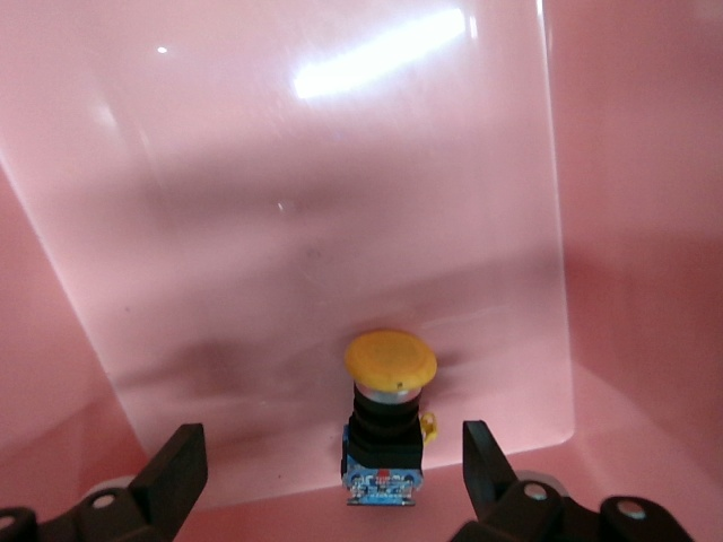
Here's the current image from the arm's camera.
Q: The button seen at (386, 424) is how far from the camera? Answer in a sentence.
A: It's 18.9 cm away.
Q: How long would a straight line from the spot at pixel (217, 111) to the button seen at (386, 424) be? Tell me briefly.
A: Somewhere around 14.7 cm.
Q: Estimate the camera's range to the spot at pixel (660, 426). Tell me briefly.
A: Approximately 14.7 cm.
